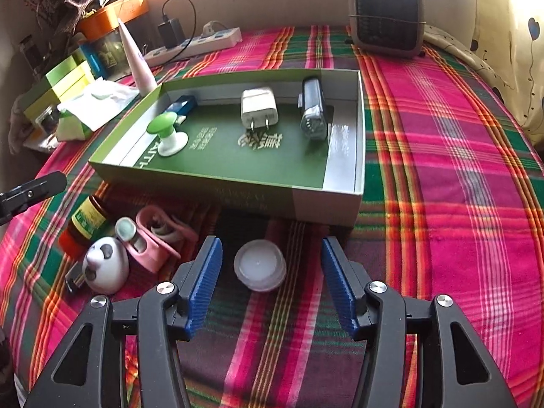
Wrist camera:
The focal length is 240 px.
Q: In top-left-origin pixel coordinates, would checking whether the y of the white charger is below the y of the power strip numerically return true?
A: No.
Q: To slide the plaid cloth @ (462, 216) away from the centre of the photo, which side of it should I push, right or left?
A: Left.
